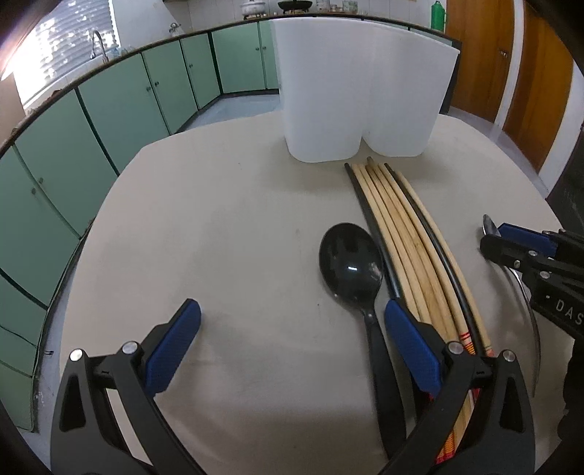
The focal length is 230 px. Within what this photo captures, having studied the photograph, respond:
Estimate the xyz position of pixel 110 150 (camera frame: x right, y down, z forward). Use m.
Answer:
(-1.009, -0.490, 0.850)

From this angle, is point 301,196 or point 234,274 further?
point 301,196

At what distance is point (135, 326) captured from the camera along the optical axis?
0.348 feet

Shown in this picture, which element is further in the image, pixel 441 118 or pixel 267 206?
pixel 441 118

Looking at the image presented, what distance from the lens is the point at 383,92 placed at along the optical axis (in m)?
0.134

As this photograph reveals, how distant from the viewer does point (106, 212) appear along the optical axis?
174 mm

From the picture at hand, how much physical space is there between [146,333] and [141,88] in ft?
4.869

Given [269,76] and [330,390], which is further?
[269,76]

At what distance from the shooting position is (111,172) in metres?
0.905

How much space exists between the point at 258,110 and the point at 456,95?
2.126 m

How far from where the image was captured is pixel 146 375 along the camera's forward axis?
5.6 centimetres

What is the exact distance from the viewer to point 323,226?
14.1 centimetres

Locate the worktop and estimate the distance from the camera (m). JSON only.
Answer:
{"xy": [226, 219], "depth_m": 0.150}

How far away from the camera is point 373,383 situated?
8.5 cm

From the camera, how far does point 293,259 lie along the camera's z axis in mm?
129

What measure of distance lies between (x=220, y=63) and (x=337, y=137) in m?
2.160

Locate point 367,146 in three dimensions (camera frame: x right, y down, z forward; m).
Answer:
(0.071, -0.089, 0.194)
